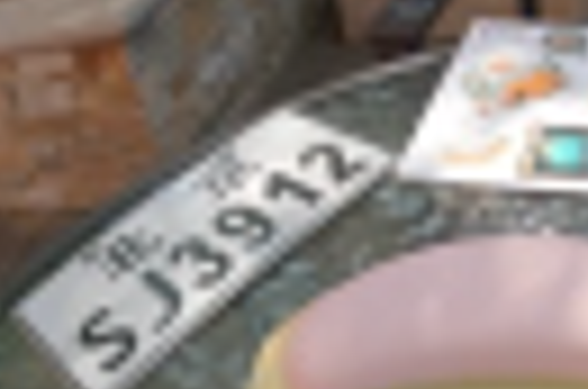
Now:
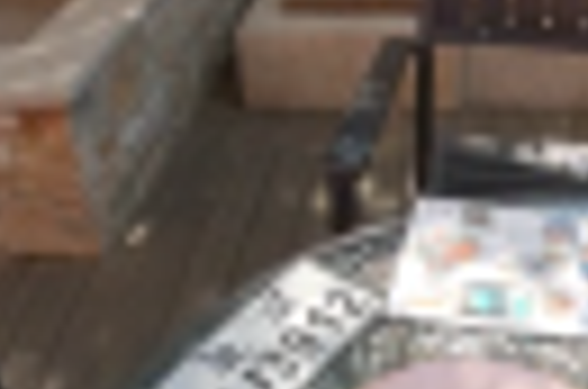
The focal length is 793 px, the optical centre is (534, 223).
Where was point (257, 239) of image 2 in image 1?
hidden
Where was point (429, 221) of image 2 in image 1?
[486, 47]
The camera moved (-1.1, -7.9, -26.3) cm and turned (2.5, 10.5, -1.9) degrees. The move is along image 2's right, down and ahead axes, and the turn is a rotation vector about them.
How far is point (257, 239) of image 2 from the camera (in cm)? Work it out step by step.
Same point in image 1: hidden, so can't triangulate
Depth by eye ≈ 178.5 cm
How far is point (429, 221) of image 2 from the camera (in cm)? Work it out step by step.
Same point in image 1: (486, 47)
Lens distortion: small
Corrected for the turn = (486, 47) rotated by (-2.5, -10.5, 1.9) degrees = (343, 75)
Disparity in y = 75 − 221 = -146 px
Pixels from centre = 75 − 223 = -148 px
Depth = (focal length × move down − pixels from centre × move ahead) / disparity = (793 × (-7.9) − (-148) × (-26.3)) / (-146) = (-6264.7 − 3892.4) / (-146) = -10157.1 / (-146) = 69.6 cm
